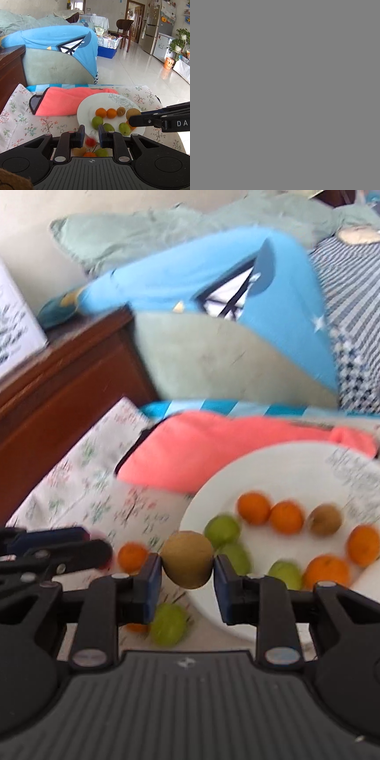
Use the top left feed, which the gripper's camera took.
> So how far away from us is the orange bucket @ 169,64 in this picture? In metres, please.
about 1.919 metres
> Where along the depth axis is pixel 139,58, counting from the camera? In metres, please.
about 2.158 metres
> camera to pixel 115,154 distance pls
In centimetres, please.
about 6.6 centimetres
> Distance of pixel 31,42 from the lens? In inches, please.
about 13.4 inches
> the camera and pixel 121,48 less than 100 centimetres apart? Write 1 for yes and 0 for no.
0
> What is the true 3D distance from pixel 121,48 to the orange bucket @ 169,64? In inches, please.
about 50.4 inches
